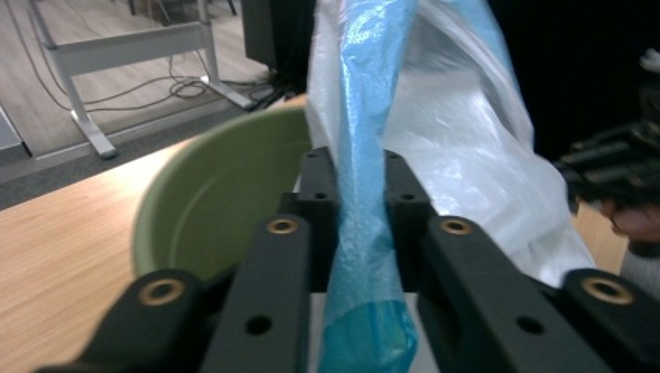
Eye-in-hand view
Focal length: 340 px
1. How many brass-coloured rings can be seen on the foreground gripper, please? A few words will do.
Four brass-coloured rings
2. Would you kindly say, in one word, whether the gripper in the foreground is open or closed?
Closed
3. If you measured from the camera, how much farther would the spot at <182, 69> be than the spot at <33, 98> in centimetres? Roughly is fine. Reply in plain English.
Something like 42 centimeters.
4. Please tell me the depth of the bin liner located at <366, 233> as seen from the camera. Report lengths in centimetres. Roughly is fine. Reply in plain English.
It's about 8 centimeters away.
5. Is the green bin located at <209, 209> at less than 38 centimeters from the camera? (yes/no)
Yes
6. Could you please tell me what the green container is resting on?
The green container is resting on a light wooden tabletop.
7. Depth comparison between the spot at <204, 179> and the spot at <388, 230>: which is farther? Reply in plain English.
The spot at <204, 179> is more distant.
